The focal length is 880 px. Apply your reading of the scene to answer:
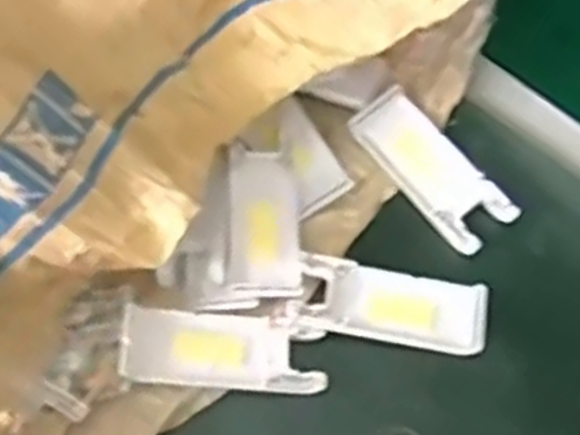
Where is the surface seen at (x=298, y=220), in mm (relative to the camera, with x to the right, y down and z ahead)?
(5, 2, 494)

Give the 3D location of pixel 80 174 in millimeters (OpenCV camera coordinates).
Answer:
(-94, -19, 401)

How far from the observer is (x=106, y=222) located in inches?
16.04

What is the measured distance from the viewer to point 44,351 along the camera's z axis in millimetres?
451

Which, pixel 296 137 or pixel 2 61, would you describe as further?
pixel 296 137

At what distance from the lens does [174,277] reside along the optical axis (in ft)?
1.595

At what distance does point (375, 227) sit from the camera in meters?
0.506

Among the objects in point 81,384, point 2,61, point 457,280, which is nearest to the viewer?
point 2,61

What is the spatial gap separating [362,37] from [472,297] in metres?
0.150

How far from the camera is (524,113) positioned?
52.9cm

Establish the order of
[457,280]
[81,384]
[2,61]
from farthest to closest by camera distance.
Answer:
[457,280] → [81,384] → [2,61]

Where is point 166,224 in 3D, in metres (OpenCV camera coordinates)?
(-0.057, 0.003, 0.413)

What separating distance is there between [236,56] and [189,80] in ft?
0.090

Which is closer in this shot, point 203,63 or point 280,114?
point 203,63

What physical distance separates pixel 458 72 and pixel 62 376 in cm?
28.6

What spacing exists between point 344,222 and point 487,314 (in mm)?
95

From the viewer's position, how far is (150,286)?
48.7 centimetres

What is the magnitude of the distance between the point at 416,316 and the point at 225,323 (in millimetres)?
102

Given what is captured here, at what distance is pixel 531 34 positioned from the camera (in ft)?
3.641

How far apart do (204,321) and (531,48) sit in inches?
30.66

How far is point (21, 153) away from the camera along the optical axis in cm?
38.9

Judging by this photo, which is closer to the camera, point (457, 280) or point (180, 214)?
point (180, 214)

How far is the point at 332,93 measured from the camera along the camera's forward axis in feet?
1.748
